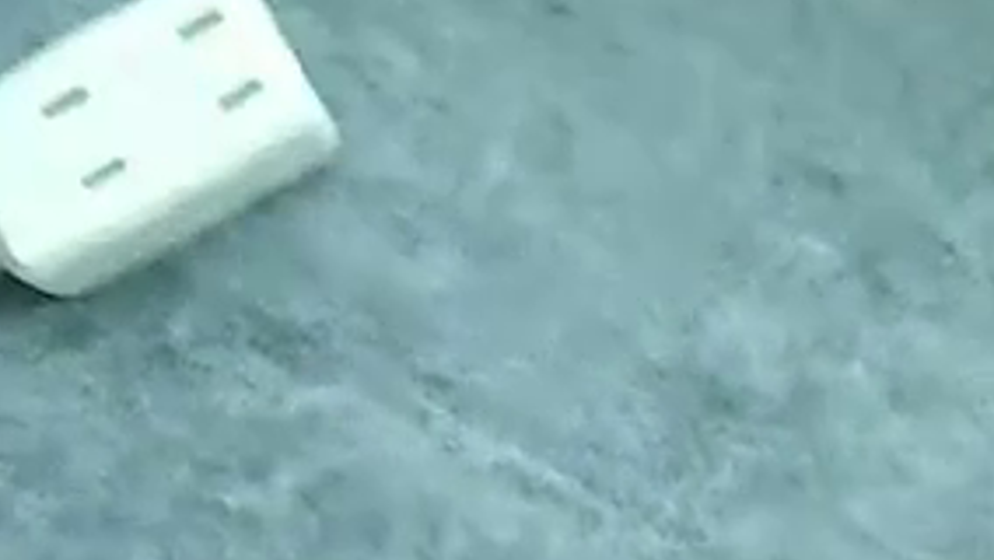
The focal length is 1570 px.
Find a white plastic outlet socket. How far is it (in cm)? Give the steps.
Pixel: (162, 113)
Endpoints: (57, 40), (173, 248)
Size in the image = sqrt((173 - 57)^2 + (248 - 40)^2) = 238 px
Physical size: about 3.3 cm
Distance from the camera = focal length * physical size / size in the image = 1570 * 3.3 / 238 = 21.8 cm
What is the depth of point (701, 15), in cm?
24.9
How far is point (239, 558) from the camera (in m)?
0.23
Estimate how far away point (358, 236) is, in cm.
24.0
